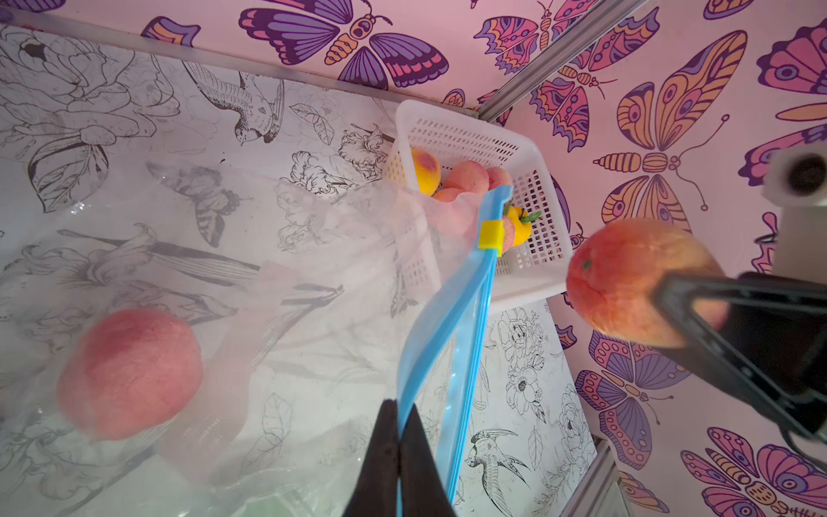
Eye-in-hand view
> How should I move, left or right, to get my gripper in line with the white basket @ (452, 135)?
right
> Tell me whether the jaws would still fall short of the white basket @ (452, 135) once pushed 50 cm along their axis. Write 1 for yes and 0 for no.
0
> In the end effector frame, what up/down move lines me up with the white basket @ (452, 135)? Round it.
up: 4 cm
